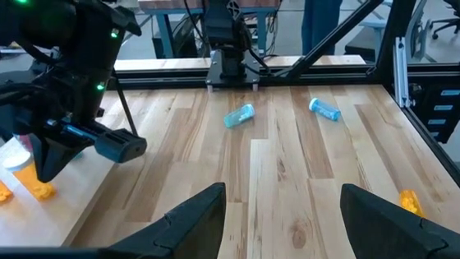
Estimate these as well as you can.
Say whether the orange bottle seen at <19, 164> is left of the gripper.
yes

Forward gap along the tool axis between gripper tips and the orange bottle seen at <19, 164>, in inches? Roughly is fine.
7 inches ahead.

